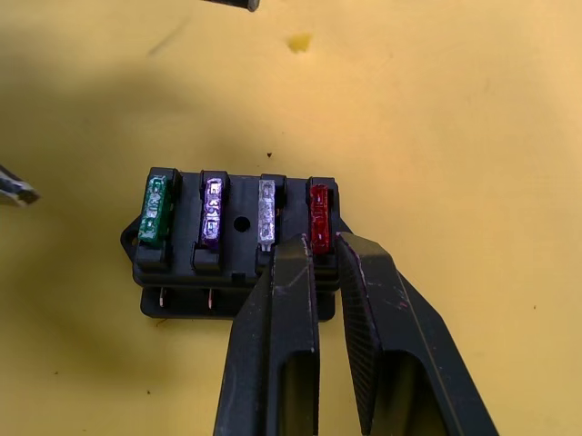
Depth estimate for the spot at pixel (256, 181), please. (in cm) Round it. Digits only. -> 12
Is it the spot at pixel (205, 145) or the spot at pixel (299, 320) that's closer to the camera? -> spot at pixel (299, 320)
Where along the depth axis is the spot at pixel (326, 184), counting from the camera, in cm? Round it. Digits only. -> 12
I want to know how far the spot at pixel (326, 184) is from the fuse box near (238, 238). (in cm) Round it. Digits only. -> 3
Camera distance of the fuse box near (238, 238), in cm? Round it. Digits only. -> 11
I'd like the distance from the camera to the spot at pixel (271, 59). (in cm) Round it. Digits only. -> 16
